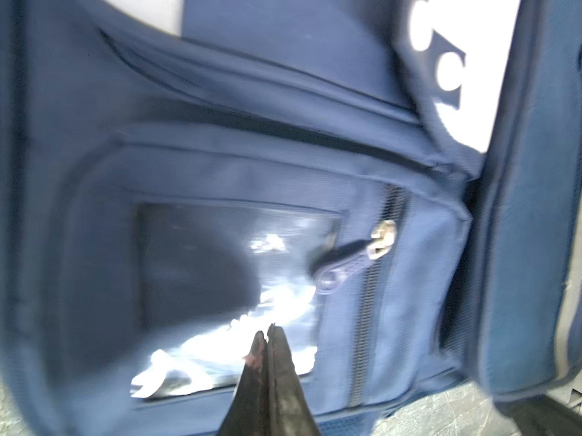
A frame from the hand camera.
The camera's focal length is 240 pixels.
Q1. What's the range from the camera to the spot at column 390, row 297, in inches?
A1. 5.4 inches

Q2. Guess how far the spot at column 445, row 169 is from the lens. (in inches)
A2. 5.0 inches

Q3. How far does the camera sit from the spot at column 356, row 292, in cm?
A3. 13.3 centimeters

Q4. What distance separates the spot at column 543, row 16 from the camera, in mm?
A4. 134 millimeters

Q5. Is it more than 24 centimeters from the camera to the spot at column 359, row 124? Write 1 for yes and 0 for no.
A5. 0

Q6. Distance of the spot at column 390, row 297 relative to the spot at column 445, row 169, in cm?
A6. 6.7 centimeters

